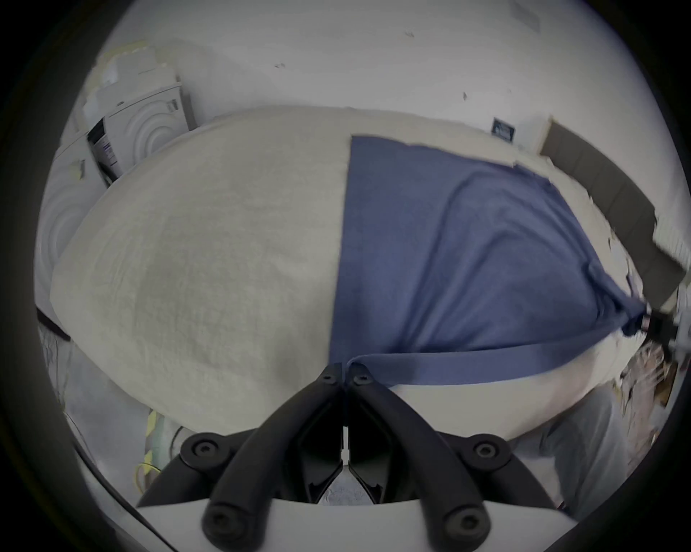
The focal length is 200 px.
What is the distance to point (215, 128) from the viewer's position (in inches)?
22.33

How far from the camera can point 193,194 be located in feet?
0.86

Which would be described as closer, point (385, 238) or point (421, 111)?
point (385, 238)

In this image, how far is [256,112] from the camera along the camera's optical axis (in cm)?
70.6

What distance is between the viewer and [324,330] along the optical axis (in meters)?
0.15

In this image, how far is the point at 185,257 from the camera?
0.19 meters

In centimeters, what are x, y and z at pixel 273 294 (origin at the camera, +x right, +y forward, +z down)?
(-6.3, 16.9, 1.5)

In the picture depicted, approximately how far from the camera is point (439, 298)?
0.17 metres

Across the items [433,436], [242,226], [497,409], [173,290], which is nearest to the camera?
[433,436]

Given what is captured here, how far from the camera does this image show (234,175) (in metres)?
0.29

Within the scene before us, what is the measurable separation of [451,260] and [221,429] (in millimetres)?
262

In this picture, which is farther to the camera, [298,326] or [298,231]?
[298,231]

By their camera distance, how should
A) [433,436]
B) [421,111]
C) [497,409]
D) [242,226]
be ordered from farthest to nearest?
[421,111], [242,226], [497,409], [433,436]

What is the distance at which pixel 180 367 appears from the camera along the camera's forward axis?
0.12 metres

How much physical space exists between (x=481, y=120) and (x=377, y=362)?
136.9 centimetres

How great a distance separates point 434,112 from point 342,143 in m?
0.89

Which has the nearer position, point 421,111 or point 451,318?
point 451,318

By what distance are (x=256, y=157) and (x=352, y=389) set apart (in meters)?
0.41

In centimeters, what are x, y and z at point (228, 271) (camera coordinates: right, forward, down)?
(-11.6, 18.1, -0.5)

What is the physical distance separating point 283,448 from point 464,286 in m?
0.20

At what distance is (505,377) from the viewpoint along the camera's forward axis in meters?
0.13

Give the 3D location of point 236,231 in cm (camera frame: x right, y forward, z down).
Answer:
(-12.7, 21.1, -5.2)

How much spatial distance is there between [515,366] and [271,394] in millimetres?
211
